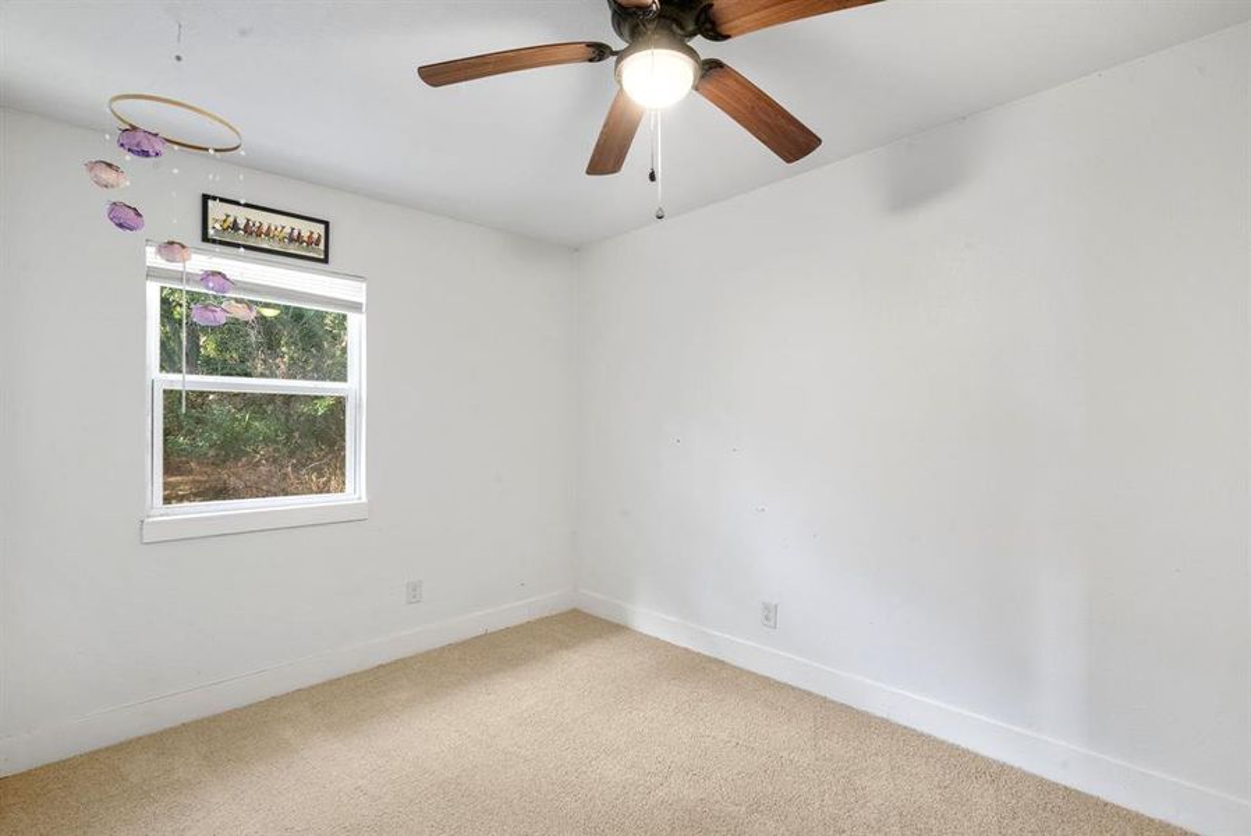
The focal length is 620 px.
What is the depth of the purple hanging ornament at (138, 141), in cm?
143.6
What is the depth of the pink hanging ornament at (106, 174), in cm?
144.5
